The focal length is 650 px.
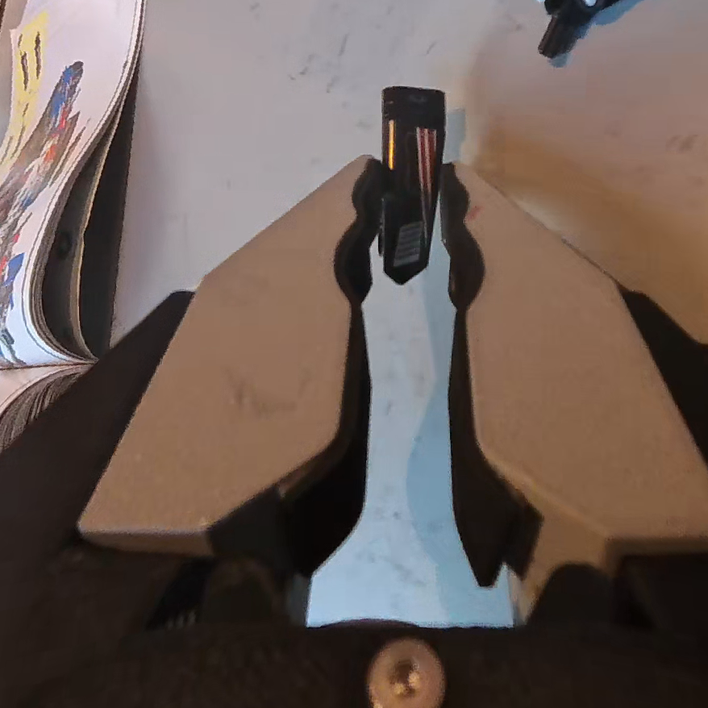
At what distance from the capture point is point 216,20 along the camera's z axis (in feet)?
0.806

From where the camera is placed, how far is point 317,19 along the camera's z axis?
0.641 ft

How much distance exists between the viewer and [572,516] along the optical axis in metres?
0.068

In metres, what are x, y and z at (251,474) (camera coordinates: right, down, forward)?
(-0.010, 0.012, 0.075)

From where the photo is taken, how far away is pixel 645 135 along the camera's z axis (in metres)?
0.115

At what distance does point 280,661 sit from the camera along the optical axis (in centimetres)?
5.7

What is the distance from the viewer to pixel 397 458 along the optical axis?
0.527ft

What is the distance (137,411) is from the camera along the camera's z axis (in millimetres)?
82

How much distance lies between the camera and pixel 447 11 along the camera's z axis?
0.154 meters

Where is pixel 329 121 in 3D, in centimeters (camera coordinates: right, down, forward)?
(-0.7, -7.1, 18.8)

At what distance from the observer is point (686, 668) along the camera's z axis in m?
0.054

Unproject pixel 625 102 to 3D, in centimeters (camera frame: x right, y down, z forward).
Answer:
(5.4, -5.0, 11.8)
